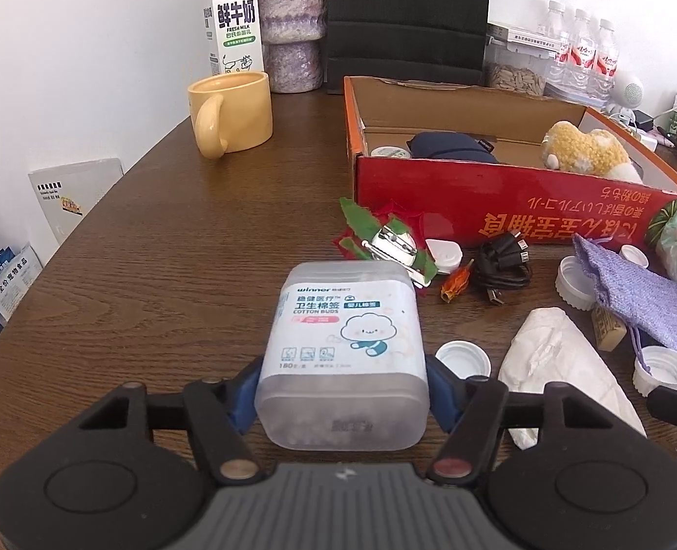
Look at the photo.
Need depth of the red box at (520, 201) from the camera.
218 millimetres from the camera.

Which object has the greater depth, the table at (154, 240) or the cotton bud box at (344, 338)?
Looks like the table.

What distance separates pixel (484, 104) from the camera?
I'd say 380 millimetres.

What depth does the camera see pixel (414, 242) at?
Looks like 209 millimetres.

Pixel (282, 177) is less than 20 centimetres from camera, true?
No

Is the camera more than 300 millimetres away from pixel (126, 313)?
No

